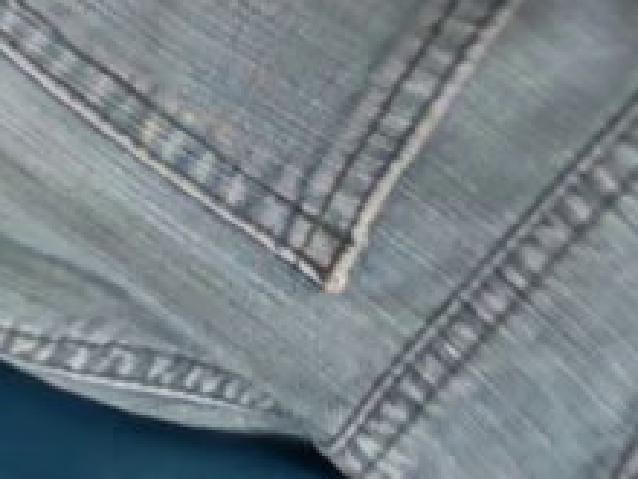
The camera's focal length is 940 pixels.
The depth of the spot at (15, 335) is 7.5 inches.
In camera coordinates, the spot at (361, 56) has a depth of 7.0 inches.
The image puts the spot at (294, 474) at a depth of 7.9 inches.
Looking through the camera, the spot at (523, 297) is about 7.0 inches away.
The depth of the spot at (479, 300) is 7.0 inches.
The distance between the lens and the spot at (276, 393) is 7.3 inches.
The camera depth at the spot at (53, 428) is 7.8 inches.
